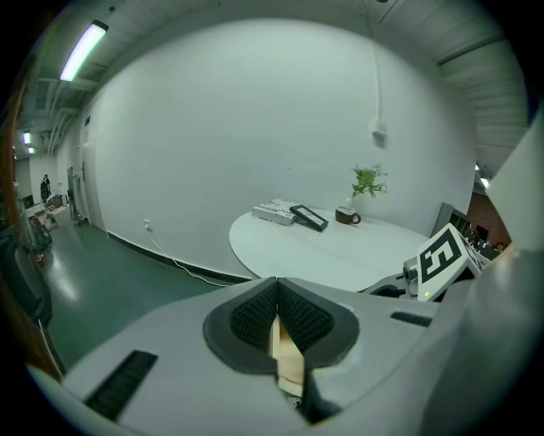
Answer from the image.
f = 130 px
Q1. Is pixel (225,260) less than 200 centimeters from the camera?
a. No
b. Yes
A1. b

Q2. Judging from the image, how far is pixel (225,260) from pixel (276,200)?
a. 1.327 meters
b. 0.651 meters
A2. b

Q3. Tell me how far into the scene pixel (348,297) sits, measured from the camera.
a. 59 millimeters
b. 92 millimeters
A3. a

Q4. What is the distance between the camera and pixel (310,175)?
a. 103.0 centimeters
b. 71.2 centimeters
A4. b

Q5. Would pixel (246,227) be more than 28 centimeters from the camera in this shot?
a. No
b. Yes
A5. b

